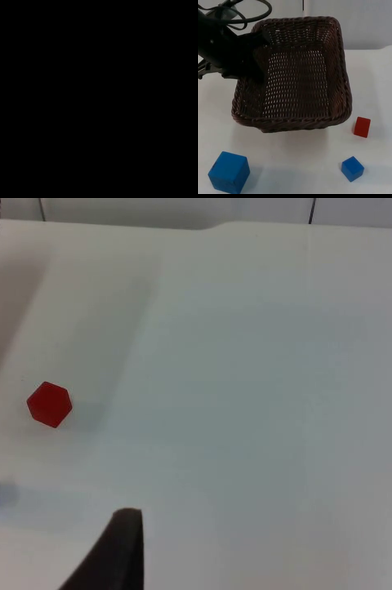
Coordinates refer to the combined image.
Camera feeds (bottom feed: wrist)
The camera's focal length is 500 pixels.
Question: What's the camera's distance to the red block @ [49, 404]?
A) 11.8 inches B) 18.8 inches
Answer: B)

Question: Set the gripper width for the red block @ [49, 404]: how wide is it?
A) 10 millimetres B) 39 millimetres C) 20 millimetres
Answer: B)

